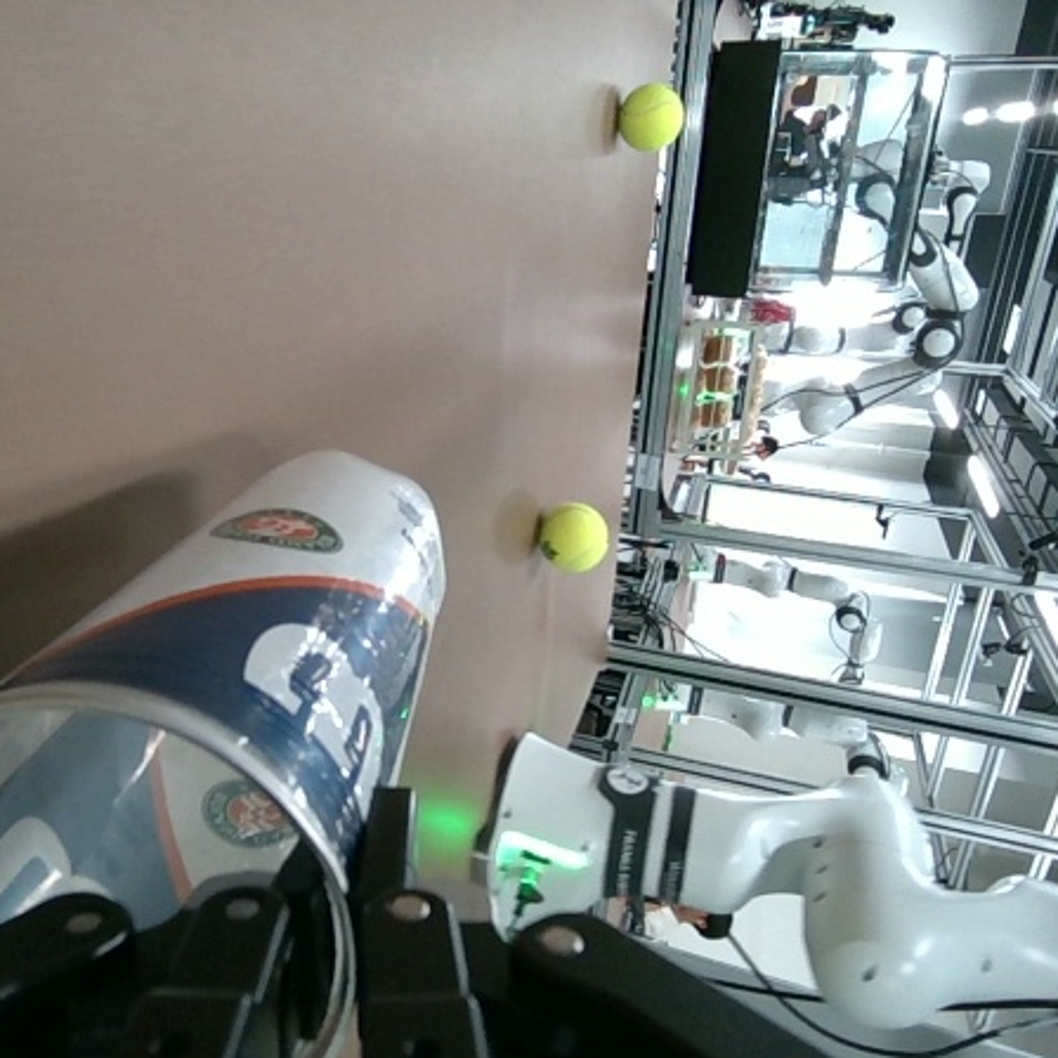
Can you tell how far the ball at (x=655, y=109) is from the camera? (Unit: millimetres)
882 mm
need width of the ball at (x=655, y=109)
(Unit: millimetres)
61 mm
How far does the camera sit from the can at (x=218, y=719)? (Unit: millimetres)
125 mm
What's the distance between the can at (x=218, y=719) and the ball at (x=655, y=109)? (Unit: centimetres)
90.8 cm
